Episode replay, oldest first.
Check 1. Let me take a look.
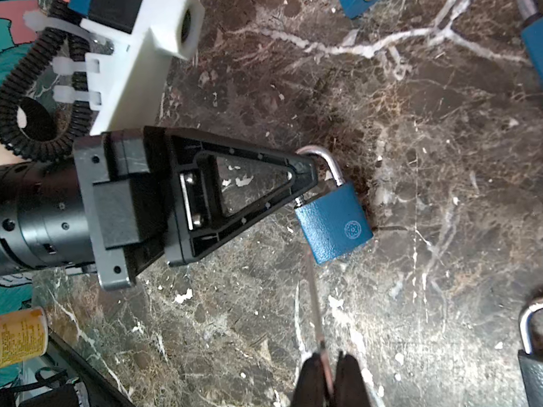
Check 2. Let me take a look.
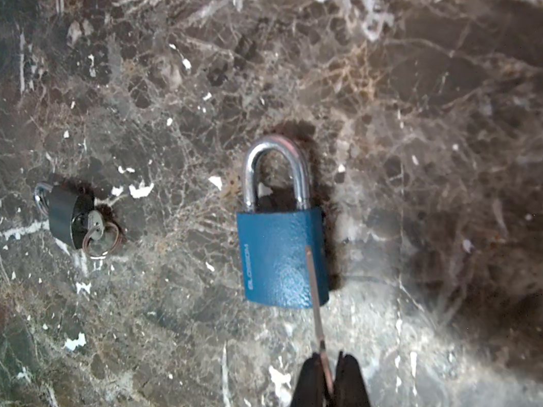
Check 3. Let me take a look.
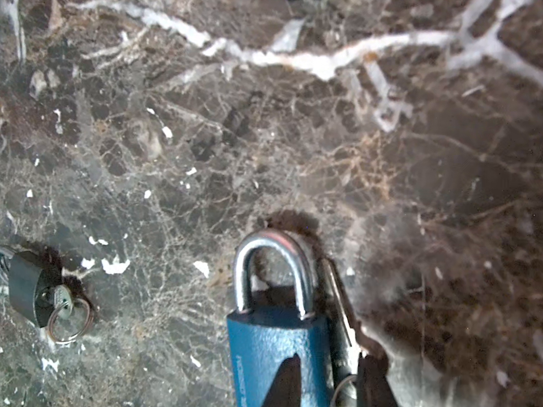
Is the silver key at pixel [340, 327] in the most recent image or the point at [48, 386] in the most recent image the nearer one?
the silver key at pixel [340, 327] in the most recent image
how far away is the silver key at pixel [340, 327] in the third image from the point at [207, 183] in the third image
7.2 cm
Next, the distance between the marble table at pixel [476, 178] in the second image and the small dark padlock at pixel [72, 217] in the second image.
22.1 cm
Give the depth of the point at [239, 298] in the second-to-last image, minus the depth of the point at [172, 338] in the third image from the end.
-20.2 cm
